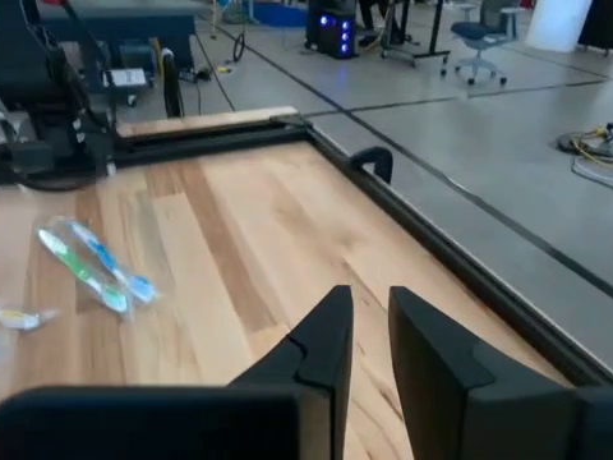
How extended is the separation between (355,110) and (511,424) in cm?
344.3

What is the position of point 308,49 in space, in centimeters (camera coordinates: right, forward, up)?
(3.1, 500.0, 217.7)

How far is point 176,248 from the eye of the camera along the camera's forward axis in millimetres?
468

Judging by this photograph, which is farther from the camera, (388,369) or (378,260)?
(378,260)

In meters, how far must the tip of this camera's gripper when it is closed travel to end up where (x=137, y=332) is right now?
0.314

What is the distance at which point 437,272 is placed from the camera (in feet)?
1.443

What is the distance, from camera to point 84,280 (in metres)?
0.418

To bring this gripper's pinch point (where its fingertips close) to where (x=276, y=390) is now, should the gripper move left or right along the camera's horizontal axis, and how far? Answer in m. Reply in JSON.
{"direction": "left", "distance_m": 0.020}

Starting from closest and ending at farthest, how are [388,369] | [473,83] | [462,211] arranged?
1. [388,369]
2. [462,211]
3. [473,83]

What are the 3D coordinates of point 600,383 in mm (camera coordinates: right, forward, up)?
(232, 310, -121)

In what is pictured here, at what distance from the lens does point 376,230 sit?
504 millimetres

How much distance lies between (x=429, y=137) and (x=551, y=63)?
327.7 cm

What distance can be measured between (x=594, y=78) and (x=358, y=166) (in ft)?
17.370

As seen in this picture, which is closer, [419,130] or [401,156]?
[401,156]

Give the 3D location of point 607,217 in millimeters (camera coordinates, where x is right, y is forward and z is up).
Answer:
(1625, 2131, 66)

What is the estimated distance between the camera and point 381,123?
3129 mm

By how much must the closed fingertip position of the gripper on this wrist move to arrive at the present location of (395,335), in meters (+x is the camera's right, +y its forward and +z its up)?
(0.003, -0.014, -0.005)

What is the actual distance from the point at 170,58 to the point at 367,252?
4.054ft

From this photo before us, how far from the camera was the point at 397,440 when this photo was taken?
0.290 m

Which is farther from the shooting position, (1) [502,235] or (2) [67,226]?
(1) [502,235]

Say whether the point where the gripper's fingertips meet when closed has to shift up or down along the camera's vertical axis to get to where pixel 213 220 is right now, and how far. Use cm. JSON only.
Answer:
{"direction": "up", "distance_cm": 3.0}

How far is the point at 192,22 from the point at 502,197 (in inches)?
74.54

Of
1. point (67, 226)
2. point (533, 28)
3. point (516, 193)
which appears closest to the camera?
point (67, 226)

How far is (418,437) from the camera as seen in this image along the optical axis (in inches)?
3.14

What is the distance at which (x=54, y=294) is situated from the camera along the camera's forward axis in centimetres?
40.4

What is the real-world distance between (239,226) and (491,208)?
199.5 centimetres

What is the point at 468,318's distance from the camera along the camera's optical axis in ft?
1.266
